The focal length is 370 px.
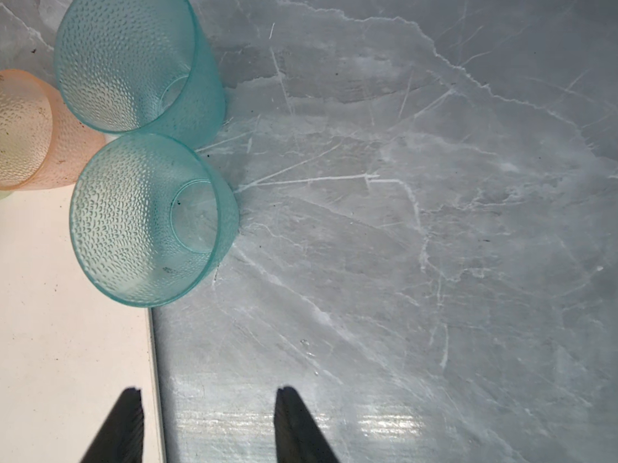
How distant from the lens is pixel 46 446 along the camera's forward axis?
0.926 feet

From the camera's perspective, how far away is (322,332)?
0.931 ft

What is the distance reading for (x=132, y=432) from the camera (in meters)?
0.079

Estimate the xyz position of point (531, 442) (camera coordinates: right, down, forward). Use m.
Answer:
(0.131, 0.121, 0.288)

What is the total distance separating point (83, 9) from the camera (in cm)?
16.6

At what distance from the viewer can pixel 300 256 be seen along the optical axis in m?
0.282

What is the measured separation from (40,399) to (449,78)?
393 millimetres

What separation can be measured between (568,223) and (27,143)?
0.380 meters

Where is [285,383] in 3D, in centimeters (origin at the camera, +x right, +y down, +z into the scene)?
(-2.1, 10.2, 28.5)

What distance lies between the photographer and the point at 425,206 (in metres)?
0.282

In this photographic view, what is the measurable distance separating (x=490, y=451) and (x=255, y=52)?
29.9 cm

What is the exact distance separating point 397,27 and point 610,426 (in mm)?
268

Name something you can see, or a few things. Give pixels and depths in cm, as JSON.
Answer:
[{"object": "desk", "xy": [443, 161], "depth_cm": 28.1}]

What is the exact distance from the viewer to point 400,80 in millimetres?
278

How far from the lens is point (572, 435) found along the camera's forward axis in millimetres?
288
